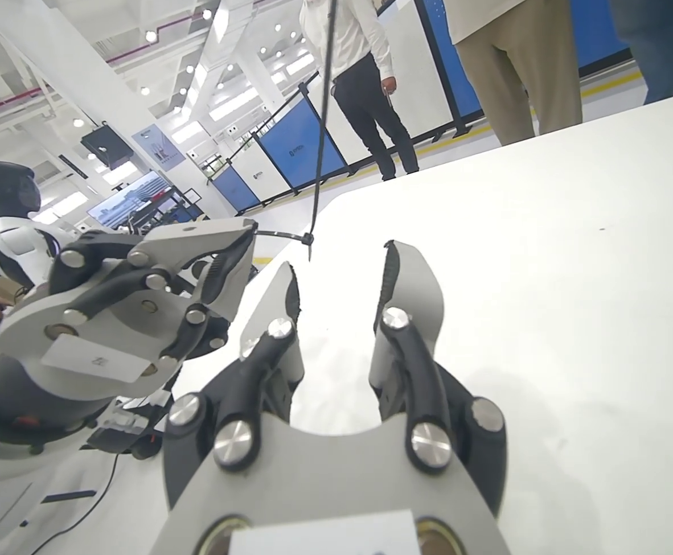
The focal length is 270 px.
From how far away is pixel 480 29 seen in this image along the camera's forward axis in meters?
0.84

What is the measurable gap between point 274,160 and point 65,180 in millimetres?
3606

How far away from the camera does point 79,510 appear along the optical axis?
1563 millimetres

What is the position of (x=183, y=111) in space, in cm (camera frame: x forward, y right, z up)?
(481.6, -292.7, 321.8)

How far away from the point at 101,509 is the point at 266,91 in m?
6.24

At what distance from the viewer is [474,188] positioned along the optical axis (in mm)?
359

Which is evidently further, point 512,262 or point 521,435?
point 512,262

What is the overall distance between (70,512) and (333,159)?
371.5 centimetres

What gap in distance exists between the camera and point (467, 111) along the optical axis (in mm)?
2033

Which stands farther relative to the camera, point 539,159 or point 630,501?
point 539,159

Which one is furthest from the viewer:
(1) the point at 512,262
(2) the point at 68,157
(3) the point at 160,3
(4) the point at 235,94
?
(4) the point at 235,94

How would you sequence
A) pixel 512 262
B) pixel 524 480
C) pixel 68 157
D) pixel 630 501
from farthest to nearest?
1. pixel 68 157
2. pixel 512 262
3. pixel 524 480
4. pixel 630 501

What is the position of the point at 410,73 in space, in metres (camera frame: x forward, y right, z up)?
(2.040, 0.635, 1.715)

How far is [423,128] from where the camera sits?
2.33m

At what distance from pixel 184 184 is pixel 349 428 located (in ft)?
17.53

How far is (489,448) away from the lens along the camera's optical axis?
6.3 centimetres

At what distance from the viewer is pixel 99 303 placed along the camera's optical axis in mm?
128

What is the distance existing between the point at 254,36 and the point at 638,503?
22.126ft

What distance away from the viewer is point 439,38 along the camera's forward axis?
1771 mm

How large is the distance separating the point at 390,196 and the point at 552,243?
31.3cm

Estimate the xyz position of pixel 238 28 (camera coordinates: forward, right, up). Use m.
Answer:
(4.394, -1.737, 4.487)

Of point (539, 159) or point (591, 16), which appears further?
point (591, 16)

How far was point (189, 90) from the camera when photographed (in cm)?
482.6
